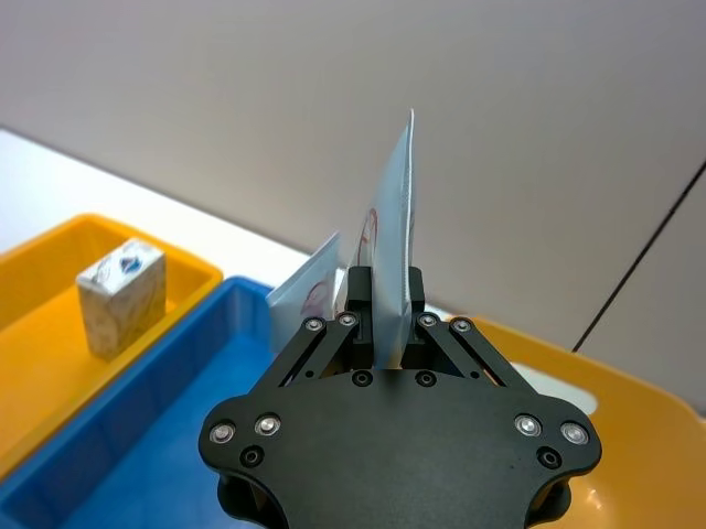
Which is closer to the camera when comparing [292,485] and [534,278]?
[292,485]

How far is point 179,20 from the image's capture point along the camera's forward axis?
445mm

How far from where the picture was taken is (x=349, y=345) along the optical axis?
152 millimetres

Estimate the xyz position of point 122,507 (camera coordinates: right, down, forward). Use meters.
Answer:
(-0.167, 0.176, 0.308)

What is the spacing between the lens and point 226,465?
107 millimetres

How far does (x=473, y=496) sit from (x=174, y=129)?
539mm

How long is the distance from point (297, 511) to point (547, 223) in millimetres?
376

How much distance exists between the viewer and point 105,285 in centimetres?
33.1

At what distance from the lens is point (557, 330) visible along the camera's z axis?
1.543ft

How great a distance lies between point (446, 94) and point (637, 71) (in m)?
0.142

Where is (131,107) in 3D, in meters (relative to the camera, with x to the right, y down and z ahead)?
(-0.280, -0.195, 0.539)

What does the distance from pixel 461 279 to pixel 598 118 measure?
20.8cm

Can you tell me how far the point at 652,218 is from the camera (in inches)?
14.59

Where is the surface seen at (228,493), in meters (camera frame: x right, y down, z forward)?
(-0.034, 0.063, 0.117)

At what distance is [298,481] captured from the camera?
0.106 meters

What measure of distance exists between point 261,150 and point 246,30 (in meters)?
0.121

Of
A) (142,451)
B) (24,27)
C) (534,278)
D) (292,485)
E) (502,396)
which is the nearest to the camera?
(292,485)

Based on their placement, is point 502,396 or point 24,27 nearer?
point 502,396

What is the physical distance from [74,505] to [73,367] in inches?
4.93

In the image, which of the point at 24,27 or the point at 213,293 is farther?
the point at 24,27

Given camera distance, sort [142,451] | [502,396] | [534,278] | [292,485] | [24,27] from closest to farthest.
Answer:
[292,485] < [502,396] < [142,451] < [534,278] < [24,27]

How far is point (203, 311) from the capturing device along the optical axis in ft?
1.241

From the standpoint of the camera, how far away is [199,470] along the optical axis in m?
0.338
